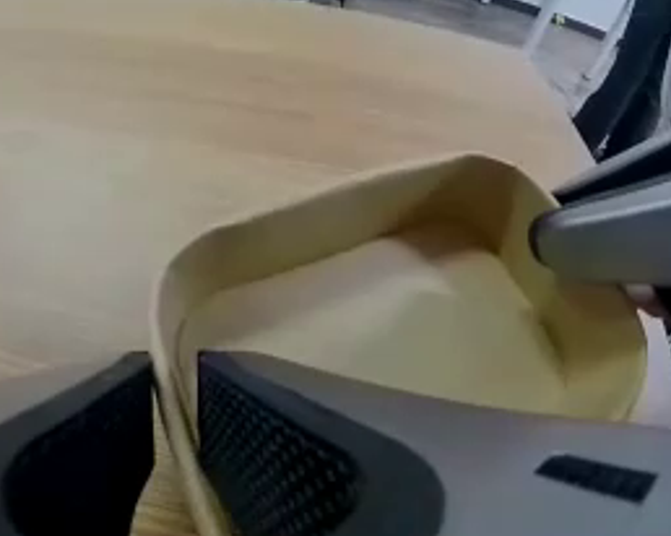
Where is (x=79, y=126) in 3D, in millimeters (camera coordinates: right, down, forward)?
(-132, -72, 167)

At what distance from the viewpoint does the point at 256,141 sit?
19.8 cm

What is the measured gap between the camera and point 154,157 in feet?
0.570

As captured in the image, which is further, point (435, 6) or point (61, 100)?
point (435, 6)

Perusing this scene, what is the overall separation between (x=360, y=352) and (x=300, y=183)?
8.3cm

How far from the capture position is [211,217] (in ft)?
0.550

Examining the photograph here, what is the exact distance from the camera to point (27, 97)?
16.4cm

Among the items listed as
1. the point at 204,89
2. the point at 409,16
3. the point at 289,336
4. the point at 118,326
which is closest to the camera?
the point at 118,326

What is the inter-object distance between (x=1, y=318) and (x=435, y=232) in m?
0.184

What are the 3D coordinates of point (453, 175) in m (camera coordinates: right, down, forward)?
(0.052, -0.038, 0.175)

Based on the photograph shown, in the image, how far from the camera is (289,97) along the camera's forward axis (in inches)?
8.81

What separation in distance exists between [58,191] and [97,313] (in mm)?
66

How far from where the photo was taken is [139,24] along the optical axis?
22.5cm

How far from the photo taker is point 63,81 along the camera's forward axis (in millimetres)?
178

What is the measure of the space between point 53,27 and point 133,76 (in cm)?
10.0

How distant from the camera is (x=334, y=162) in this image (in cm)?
20.6

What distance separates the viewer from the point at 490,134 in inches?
10.26

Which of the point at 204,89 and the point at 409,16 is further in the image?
the point at 409,16

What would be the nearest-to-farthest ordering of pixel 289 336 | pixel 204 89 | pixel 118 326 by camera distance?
pixel 118 326 → pixel 289 336 → pixel 204 89

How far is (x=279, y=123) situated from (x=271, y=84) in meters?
0.037

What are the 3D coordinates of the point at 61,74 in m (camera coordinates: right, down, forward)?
(-0.164, -0.116, 0.180)

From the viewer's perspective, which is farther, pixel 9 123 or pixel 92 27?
pixel 92 27

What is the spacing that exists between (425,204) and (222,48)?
0.571 ft
